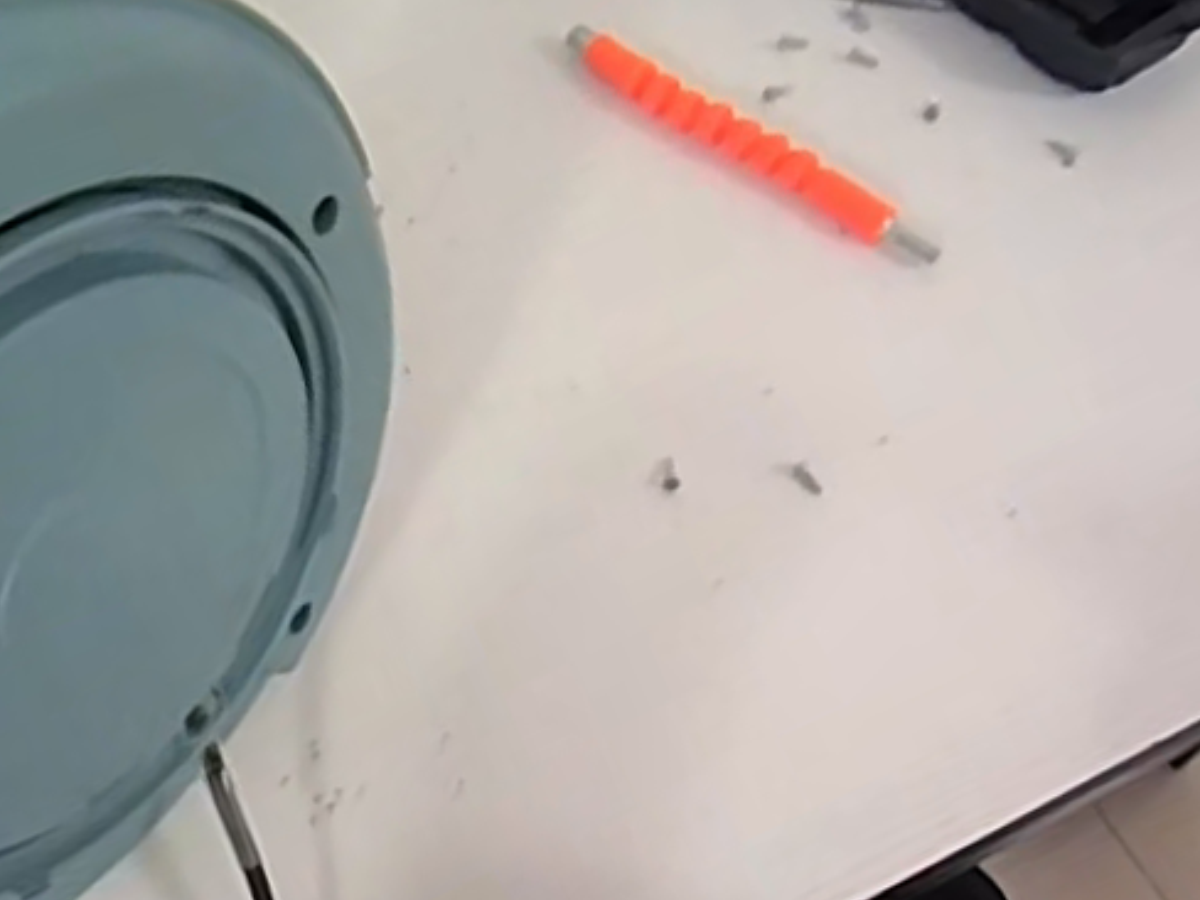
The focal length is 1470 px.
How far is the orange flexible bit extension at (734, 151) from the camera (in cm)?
55.5
